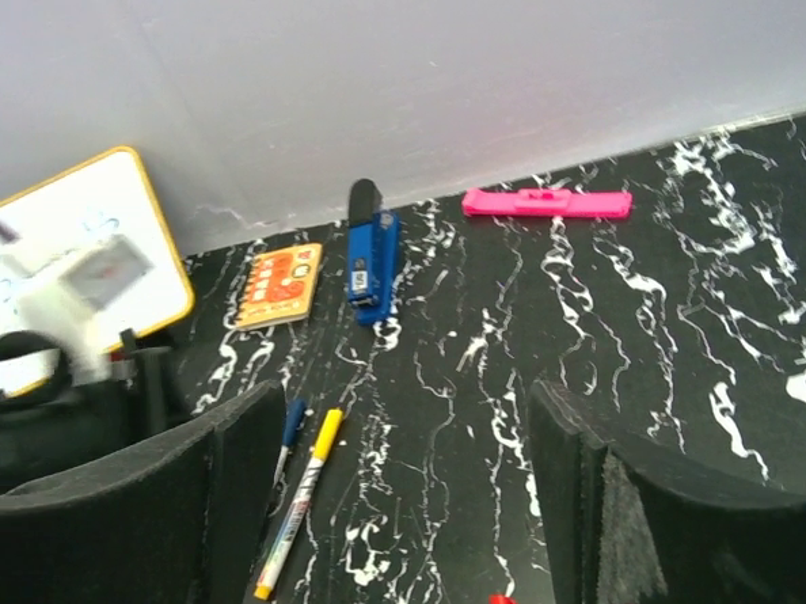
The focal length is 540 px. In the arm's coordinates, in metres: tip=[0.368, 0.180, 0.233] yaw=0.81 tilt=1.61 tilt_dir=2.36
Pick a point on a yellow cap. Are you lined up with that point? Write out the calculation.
Yellow cap: at (333, 420)
Spot straight below the gripper: (544, 599)
Offset right in the picture ~ -0.141 m
Offset up in the picture ~ 0.143 m
Picture right, in the arm's axes = (cos(yaw), sin(yaw)) = (cos(0.81), sin(0.81)) = (0.689, 0.724)
Picture up, in the arm's axes = (-sin(yaw), cos(yaw)) = (-0.724, 0.689)
Move = offset right * picture right + offset up * picture up = -0.141 * (0.689, 0.724) + 0.143 * (-0.724, 0.689) = (-0.201, -0.004) m
Goal = tip + move = (0.368, 0.180) + (-0.201, -0.004) = (0.167, 0.176) m
Distance to move = sqrt((-0.201)**2 + (-0.004)**2) = 0.201 m
Lined up (within 0.02 m)? 0.201 >= 0.02, so no
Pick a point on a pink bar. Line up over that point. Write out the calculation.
Pink bar: at (525, 202)
Spot straight below the gripper: (544, 599)
Offset right in the picture ~ 0.039 m (as if seen from straight overhead; perspective puts the point's pixel left of the landing spot)
Offset up in the picture ~ 0.342 m
Picture right, in the arm's axes = (cos(yaw), sin(yaw)) = (cos(0.81), sin(0.81)) = (0.689, 0.724)
Picture up, in the arm's axes = (-sin(yaw), cos(yaw)) = (-0.724, 0.689)
Move = offset right * picture right + offset up * picture up = 0.039 * (0.689, 0.724) + 0.342 * (-0.724, 0.689) = (-0.221, 0.264) m
Goal = tip + move = (0.368, 0.180) + (-0.221, 0.264) = (0.147, 0.444) m
Distance to move = sqrt((-0.221)**2 + 0.264**2) = 0.344 m
Already lined up (within 0.02 m)? 0.344 >= 0.02, so no
